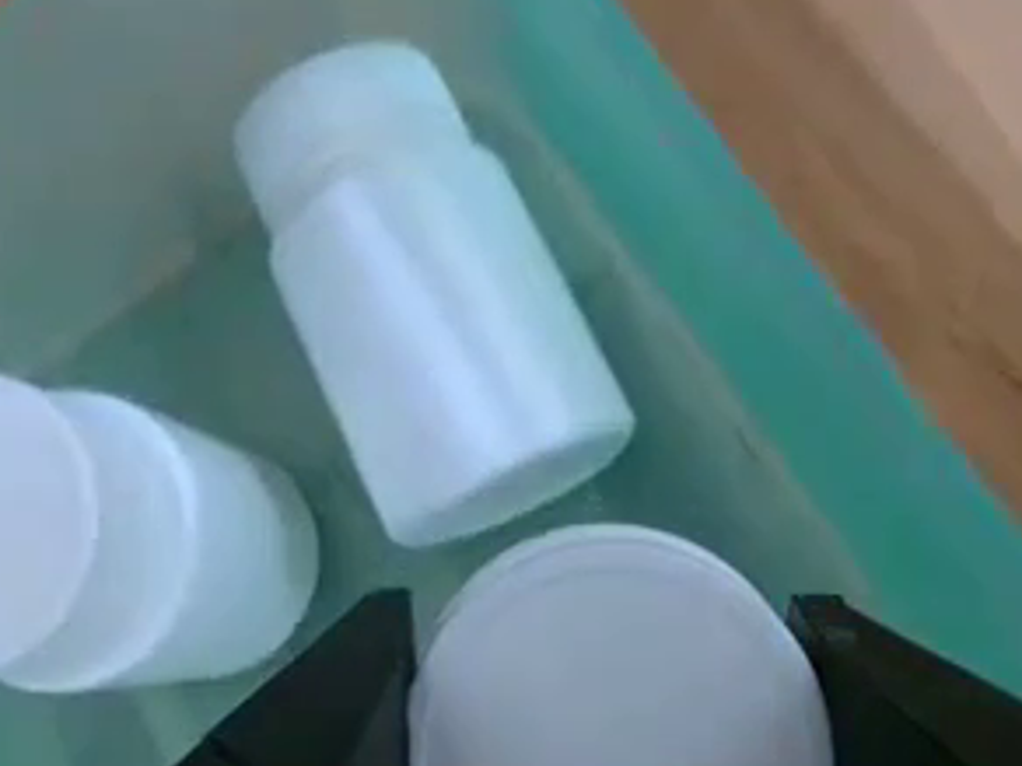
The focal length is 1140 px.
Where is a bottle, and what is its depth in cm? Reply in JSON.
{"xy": [484, 421], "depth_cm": 15.5}
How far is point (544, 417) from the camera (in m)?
0.16
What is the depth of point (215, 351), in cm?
20.5
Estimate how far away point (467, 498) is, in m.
0.16
